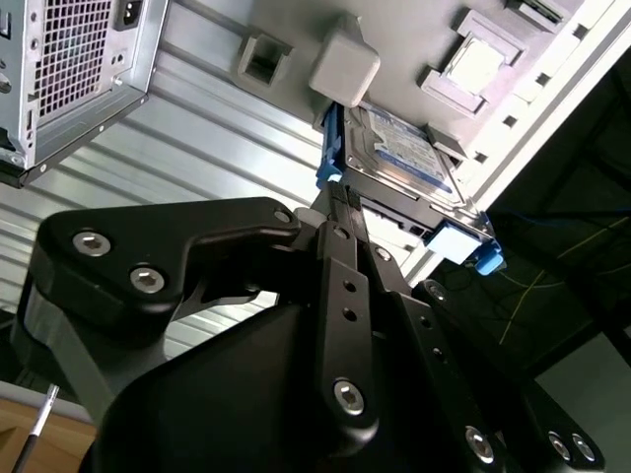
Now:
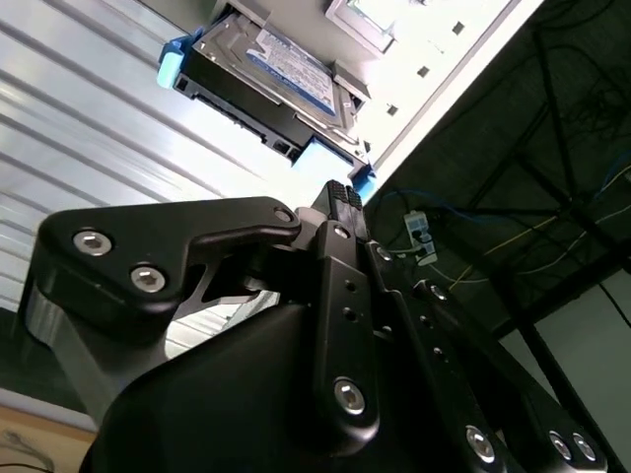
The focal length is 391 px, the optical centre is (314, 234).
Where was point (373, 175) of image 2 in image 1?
[496, 246]
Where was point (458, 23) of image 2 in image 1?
[543, 74]
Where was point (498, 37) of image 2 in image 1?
[585, 83]
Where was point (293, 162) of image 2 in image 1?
[425, 240]
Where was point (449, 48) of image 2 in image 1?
[535, 98]
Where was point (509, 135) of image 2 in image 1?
[575, 134]
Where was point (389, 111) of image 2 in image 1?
[478, 159]
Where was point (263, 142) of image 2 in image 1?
[400, 228]
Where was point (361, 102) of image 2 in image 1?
[458, 162]
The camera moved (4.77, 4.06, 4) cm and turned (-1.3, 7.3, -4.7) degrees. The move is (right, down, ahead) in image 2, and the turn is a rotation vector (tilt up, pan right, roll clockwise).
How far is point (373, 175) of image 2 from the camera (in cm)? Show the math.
Same point in image 1: (496, 246)
Lens distortion: small
Corrected for the turn = (496, 246) rotated by (1.3, -7.3, 4.7) degrees = (437, 249)
Disparity in y = 249 - 175 = 74 px
Pixels from centre = 249 - 234 = 15 px
Depth = (focal length * move down - pixels from centre * move ahead) / disparity = (391 * 4.06 - 15 * 4) / 74 = (1587.46 - 60) / 74 = 1527.46 / 74 = 20.6 cm
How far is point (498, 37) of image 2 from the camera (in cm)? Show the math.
Same point in image 1: (585, 83)
Lens distortion: small
Corrected for the turn = (585, 83) rotated by (1.3, -7.3, 4.7) degrees = (529, 104)
Disparity in y = 104 - 37 = 67 px
Pixels from centre = 104 - 234 = -130 px
Depth = (focal length * move down - pixels from centre * move ahead) / disparity = (391 * 4.06 - (-130) * 4) / 67 = (1587.46 - (-520)) / 67 = 2107.46 / 67 = 31.5 cm
